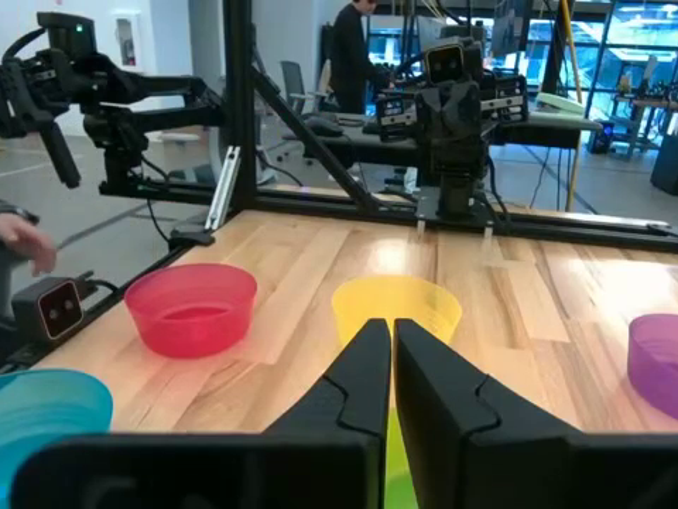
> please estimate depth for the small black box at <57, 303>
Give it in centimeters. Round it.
41cm
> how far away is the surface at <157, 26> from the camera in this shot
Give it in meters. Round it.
4.58m
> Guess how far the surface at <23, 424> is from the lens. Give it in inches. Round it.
12in
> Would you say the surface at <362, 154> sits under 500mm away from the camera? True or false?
false
